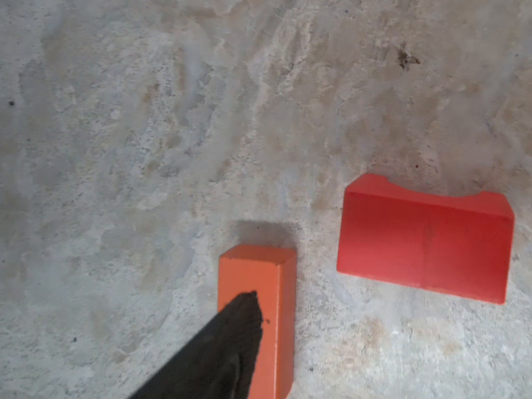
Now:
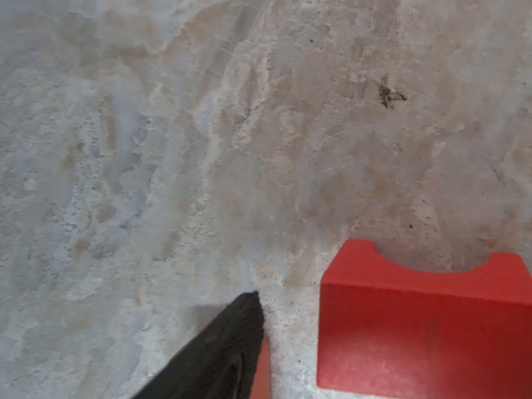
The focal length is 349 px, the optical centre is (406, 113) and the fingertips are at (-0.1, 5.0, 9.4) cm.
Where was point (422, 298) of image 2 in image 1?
[421, 210]
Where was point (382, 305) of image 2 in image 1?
[390, 214]
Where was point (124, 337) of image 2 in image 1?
[181, 241]
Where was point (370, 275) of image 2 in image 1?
[382, 189]
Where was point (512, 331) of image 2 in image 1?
[490, 237]
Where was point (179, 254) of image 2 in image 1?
[229, 177]
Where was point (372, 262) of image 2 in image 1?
[383, 184]
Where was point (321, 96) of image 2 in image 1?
[351, 56]
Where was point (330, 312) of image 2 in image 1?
[348, 216]
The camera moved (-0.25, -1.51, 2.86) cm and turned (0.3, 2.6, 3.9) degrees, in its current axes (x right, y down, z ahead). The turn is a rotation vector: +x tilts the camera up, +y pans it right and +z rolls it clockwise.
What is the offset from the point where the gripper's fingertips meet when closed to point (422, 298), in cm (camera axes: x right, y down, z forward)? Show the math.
Match in image 1: (421, 210)
Lens distortion: small
Without the rotation = (421, 210) rotated by (-0.3, -2.6, -3.9) degrees = (412, 211)
Parallax in y = 211 - 298 = -87 px
Pixels from centre = 211 - 113 = 98 px
Depth = (focal length · move down - pixels from centre · move ahead) / parallax = (349 · (-1.51) - 98 · 2.86) / (-87) = (-526.99 - 280.28) / (-87) = -807.27 / (-87) = 9.3 cm
Right of the camera ≈ 0.4 cm
Down from the camera ≈ 4.6 cm
Offset = (right, down, depth) - fingertips = (0.4, 4.6, 9.3) - (-0.1, 5.0, 9.4) = (0.5, -0.4, -0.1) cm
Is that point where the fingertips would close? yes
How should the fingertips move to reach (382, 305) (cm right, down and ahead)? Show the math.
Match in image 1: (390, 214)
Lens distortion: small
Without the rotation = (390, 214) rotated by (-0.3, -2.6, -3.9) degrees = (381, 218)
Parallax in y = 218 - 305 = -87 px
Pixels from centre = 218 - 113 = 105 px
Depth = (focal length · move down - pixels from centre · move ahead) / parallax = (349 · (-1.51) - 105 · 2.86) / (-87) = (-526.99 - 300.3) / (-87) = -827.29 / (-87) = 9.5 cm
Right of the camera ≈ -0.6 cm
Down from the camera ≈ 4.9 cm
Offset = (right, down, depth) - fingertips = (-0.6, 4.9, 9.5) - (-0.1, 5.0, 9.4) = (-0.5, -0.1, 0.1) cm
Is that point where the fingertips would close? yes
